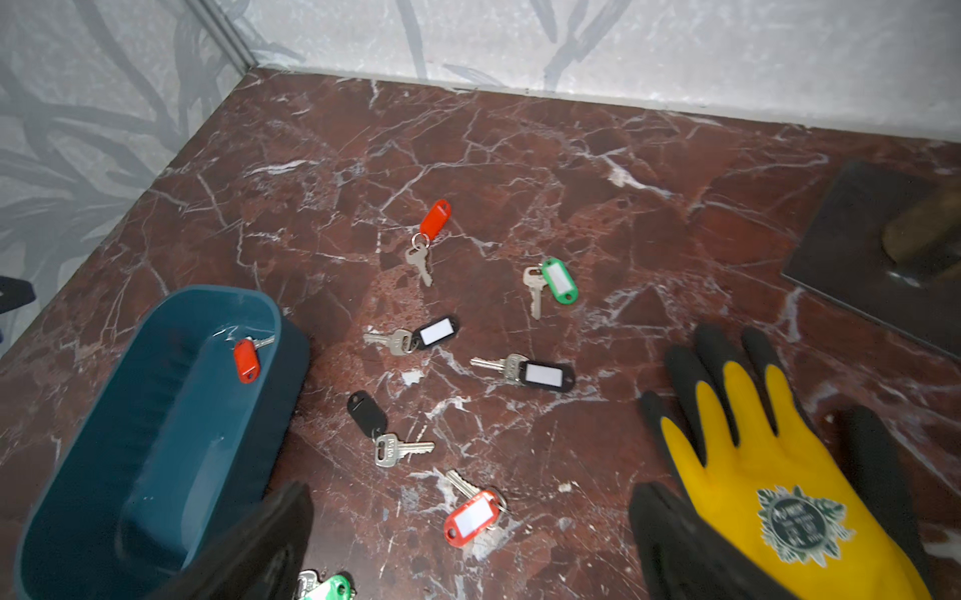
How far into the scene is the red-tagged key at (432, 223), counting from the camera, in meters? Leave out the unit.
0.376
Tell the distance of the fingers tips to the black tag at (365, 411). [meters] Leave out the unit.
0.243
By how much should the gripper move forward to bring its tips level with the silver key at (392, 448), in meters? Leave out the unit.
0.149
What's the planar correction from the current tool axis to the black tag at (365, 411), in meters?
0.098 to the left / 0.137 down
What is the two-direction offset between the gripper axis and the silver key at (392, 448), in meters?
0.070 to the left / 0.152 down
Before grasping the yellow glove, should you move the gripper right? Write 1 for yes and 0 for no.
1
